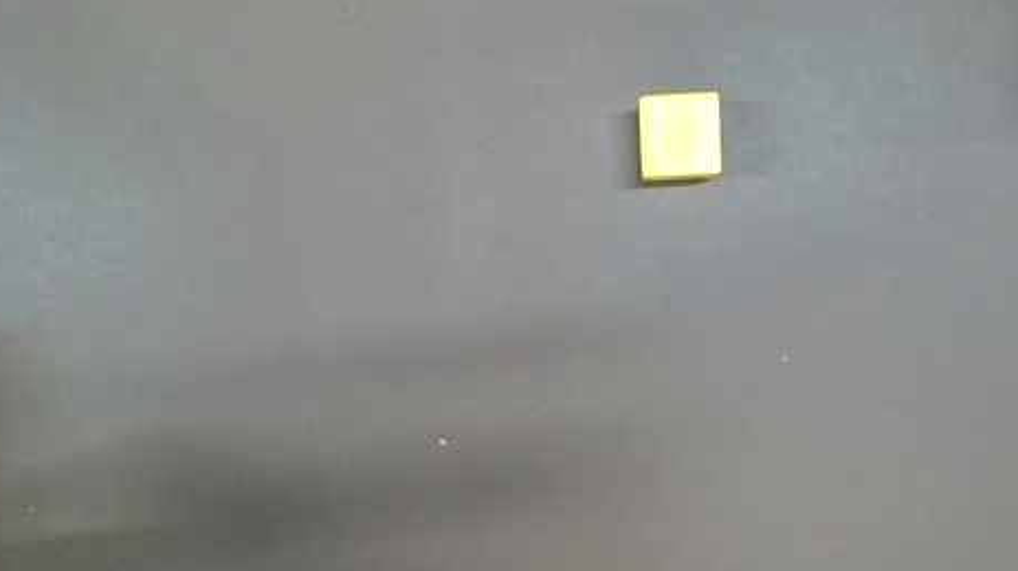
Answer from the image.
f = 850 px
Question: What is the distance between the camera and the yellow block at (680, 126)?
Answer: 51.4 centimeters

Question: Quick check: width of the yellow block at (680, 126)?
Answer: 4.8 centimeters

